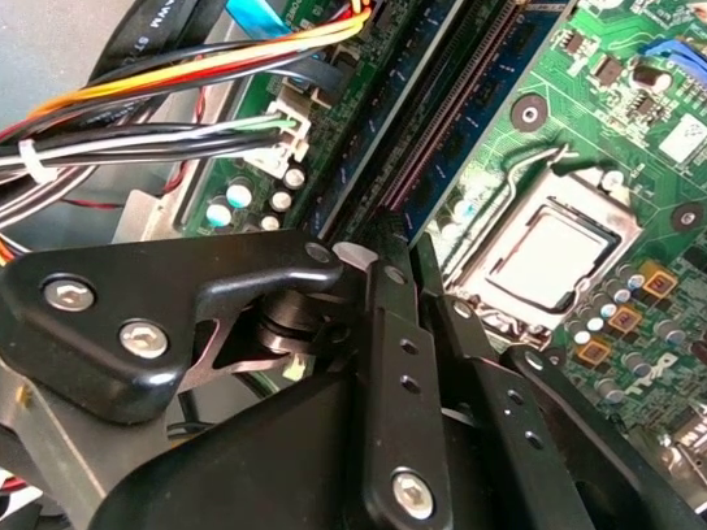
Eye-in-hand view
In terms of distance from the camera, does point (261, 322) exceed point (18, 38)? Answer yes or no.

no

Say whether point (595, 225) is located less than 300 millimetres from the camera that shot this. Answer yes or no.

yes

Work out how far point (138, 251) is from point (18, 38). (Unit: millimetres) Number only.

119

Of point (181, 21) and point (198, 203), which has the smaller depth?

point (181, 21)

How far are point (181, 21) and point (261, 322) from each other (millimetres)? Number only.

64

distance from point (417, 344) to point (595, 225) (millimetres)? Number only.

110

